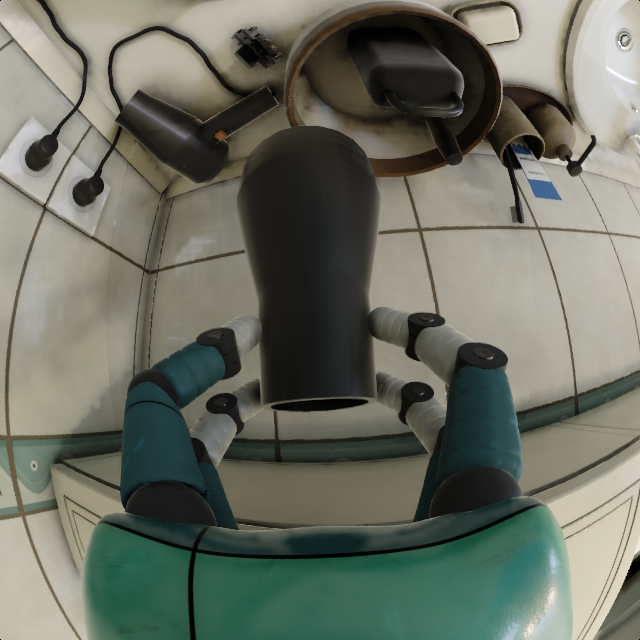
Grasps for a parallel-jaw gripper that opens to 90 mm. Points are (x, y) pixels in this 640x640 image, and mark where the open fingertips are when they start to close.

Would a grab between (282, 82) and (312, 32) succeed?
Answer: No

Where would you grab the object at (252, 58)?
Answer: [[235, 61], [281, 33]]

